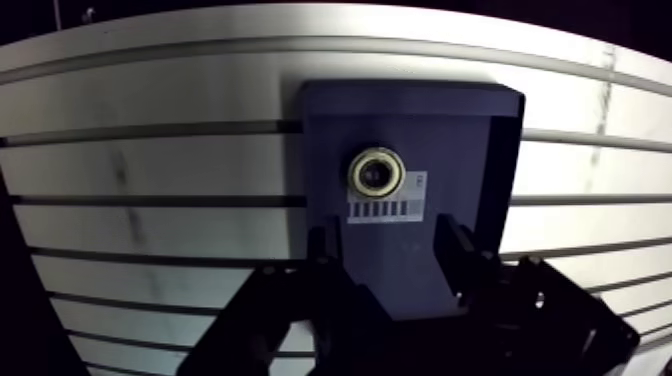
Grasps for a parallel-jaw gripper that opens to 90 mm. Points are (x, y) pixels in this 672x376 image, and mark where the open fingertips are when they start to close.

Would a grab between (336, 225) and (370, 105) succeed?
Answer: No

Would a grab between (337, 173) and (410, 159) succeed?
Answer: Yes

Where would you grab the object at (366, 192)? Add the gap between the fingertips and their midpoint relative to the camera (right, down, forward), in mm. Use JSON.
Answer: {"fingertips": [[333, 189], [417, 156]], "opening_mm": 55, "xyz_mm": [33, -11, 231]}

